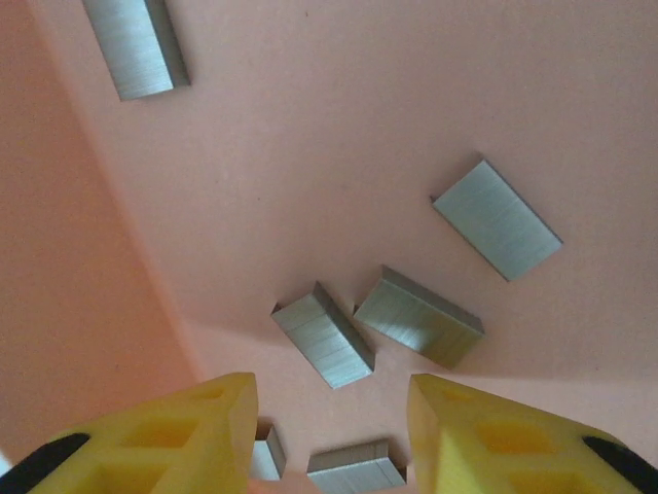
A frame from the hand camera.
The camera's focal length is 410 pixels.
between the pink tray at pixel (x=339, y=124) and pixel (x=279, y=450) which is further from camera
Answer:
pixel (x=279, y=450)
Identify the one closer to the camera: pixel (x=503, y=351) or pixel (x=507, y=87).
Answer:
pixel (x=507, y=87)
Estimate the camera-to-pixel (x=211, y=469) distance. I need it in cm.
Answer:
6 cm
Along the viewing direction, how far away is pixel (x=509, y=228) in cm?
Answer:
8 cm
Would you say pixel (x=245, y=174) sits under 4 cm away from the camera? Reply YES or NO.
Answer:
NO
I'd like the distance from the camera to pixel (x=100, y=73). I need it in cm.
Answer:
8 cm
